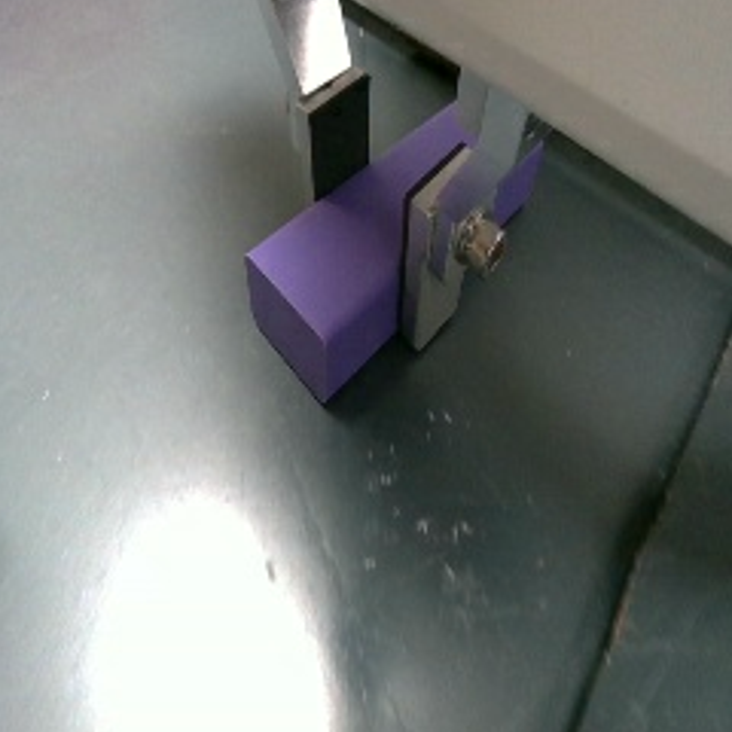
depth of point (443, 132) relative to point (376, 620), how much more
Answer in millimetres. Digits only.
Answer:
67
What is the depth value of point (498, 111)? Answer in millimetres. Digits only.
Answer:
99
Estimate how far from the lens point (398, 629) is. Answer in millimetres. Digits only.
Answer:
105
